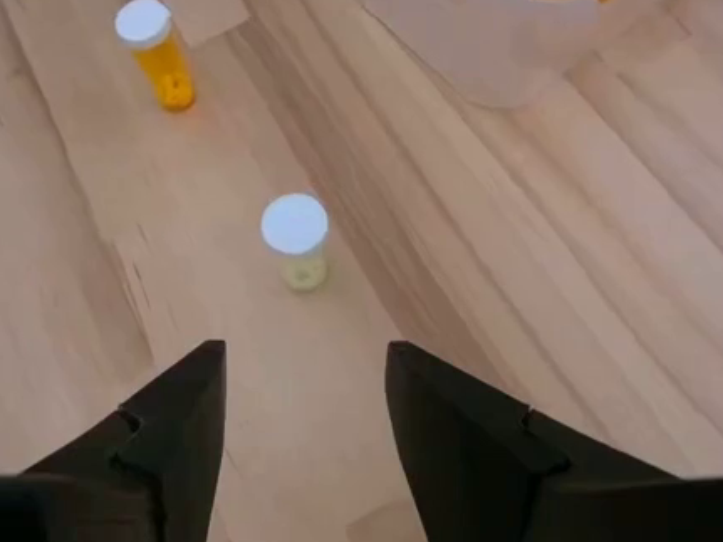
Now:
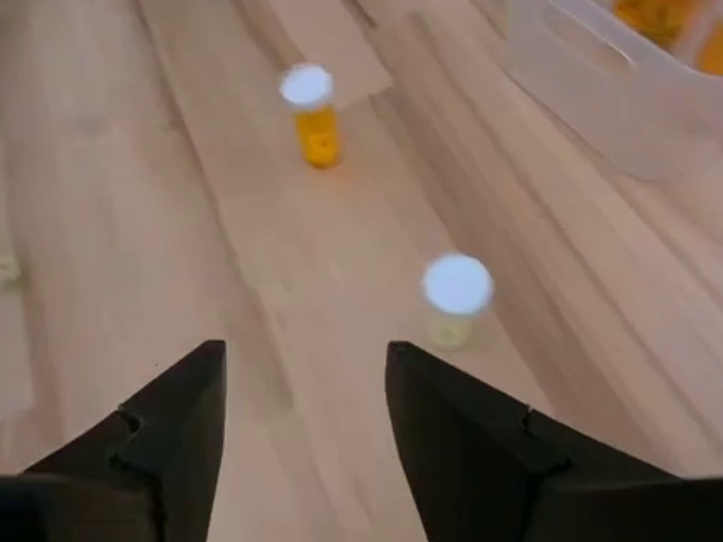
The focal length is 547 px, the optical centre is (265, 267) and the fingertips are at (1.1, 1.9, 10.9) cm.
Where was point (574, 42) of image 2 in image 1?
out of view
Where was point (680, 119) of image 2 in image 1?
[512, 46]
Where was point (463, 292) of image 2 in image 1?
[301, 232]
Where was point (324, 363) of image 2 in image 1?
[185, 314]
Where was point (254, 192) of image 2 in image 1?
[107, 139]
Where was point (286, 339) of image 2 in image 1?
[143, 292]
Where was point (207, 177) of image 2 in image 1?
[57, 126]
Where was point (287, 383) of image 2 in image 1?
[146, 338]
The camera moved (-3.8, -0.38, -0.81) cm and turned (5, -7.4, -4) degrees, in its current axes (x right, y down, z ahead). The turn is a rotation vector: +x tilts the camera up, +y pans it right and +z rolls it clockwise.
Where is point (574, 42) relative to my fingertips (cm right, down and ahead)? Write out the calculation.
Match in image 1: out of view, so can't triangulate
Depth by eye ≈ 25.9 cm
Right of the camera ≈ 14.8 cm
Down from the camera ≈ -10.8 cm
Offset = (right, down, depth) - fingertips = (14.8, -10.8, 25.9) - (1.1, 1.9, 10.9) = (13.7, -12.7, 15.0) cm
Would the fingertips close on that exact spot? no
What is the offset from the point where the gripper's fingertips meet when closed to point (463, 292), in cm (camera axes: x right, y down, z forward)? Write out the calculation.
Match in image 1: (301, 232)
Lens distortion: small
With the camera's turn undone = (301, 232) rotated by (-5, 7.4, 4) degrees = (374, 285)
Parallax in x = 374 - 463 = -89 px
Pixels from centre = 374 - 265 = 109 px
Depth = (focal length × move right - pixels from centre × move ahead) / parallax = (547 × (-3.8) - 109 × (-0.81)) / (-89) = (-2078.6 - (-88.29)) / (-89) = -1990.31 / (-89) = 22.4 cm
Right of the camera = (x - centre x) × depth / focal length = (463 - 265) × 22.4 / 547 = 8.1 cm
Down from the camera = (y - centre y) × depth / focal length = (292 - 267) × 22.4 / 547 = 1.0 cm
Offset = (right, down, depth) - fingertips = (8.1, 1.0, 22.4) - (1.1, 1.9, 10.9) = (7.0, -0.9, 11.5) cm
Would the fingertips close on that exact spot? no
